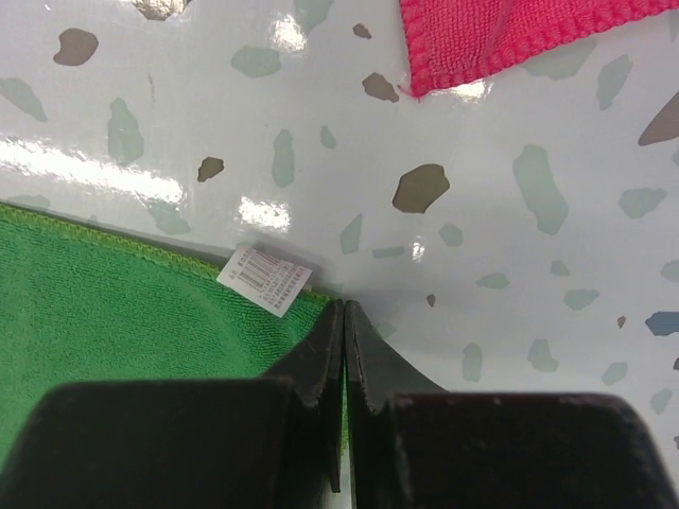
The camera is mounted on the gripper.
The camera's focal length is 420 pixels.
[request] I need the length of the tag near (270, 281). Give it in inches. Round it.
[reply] Roughly 1 inch.
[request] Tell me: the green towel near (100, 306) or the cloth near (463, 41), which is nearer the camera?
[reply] The closer one is the cloth.
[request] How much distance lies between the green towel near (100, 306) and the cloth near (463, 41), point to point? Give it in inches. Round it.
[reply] Around 6 inches, point to point.
